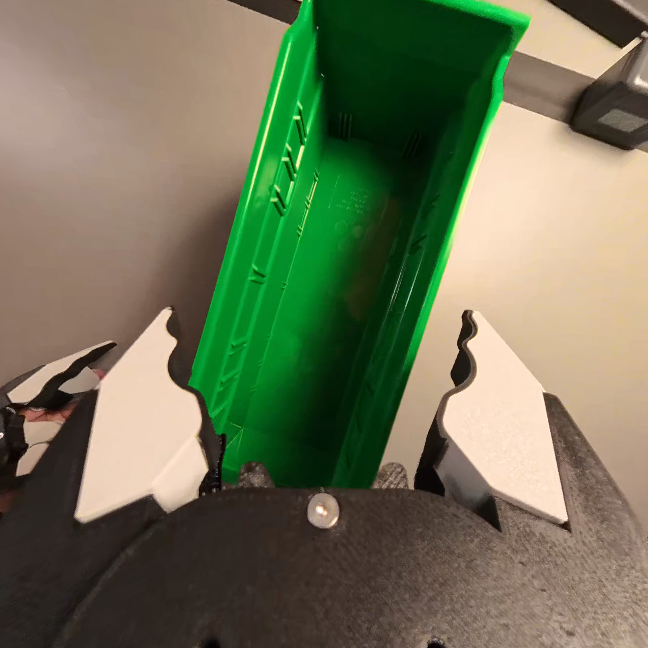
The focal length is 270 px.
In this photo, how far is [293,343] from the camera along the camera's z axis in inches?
9.09

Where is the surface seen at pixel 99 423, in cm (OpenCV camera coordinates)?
(-5.7, 2.5, 6.9)

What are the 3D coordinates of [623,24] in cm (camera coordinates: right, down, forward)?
(28.5, -28.5, 25.8)

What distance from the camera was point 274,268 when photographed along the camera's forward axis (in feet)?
0.641

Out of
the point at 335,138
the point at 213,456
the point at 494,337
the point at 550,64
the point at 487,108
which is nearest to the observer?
the point at 213,456

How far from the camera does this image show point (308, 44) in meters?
0.147

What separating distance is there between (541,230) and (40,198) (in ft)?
1.941

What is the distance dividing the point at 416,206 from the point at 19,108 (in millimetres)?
476

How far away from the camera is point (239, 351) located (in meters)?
0.183

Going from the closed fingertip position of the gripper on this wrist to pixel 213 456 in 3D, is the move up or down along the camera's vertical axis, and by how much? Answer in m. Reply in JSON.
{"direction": "down", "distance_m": 0.051}

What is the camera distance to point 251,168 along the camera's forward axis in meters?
0.136

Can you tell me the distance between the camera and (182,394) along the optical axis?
78mm

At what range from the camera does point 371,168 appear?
219 mm

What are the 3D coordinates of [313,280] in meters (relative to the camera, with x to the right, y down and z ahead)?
(-0.009, -0.036, 0.226)

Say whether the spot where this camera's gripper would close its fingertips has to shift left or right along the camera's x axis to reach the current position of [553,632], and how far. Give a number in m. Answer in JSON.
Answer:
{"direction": "right", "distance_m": 0.034}

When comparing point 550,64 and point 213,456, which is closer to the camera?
point 213,456

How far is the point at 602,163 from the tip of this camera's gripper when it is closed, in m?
0.362

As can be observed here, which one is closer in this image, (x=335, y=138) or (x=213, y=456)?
(x=213, y=456)

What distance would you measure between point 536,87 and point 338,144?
0.789 ft

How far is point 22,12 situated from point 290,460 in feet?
1.856

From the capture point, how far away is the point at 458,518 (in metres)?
0.050

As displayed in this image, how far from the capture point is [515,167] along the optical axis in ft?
0.967

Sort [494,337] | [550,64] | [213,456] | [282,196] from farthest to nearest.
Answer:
[550,64] > [282,196] > [494,337] > [213,456]

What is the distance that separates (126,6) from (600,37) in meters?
0.502

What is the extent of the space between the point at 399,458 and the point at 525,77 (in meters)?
0.447

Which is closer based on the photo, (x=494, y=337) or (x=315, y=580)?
(x=315, y=580)

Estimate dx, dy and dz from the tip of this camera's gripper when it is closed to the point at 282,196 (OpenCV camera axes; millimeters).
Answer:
(-25, -66, 20)
